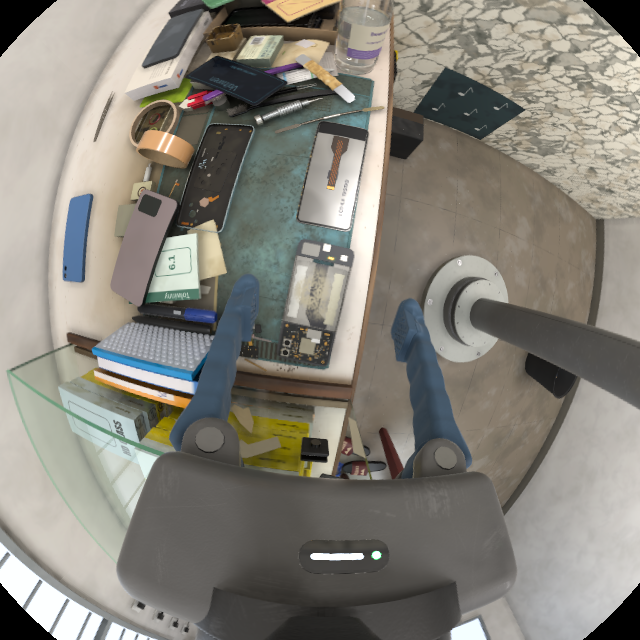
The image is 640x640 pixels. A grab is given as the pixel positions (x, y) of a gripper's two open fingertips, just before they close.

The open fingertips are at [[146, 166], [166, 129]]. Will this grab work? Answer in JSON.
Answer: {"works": true}

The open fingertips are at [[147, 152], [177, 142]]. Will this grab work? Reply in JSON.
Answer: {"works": false, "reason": "too_narrow"}

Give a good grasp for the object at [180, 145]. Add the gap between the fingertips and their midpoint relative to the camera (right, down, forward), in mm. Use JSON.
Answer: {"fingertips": [[154, 163], [170, 132]], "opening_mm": 49, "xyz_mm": [-208, -227, 227]}

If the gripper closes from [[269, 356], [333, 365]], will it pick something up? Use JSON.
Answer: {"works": false, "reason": "slips"}

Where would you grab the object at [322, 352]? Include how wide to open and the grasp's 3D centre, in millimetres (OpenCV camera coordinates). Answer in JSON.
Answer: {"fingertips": [[279, 297], [347, 311]], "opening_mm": 90, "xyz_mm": [-8, -20, 324]}

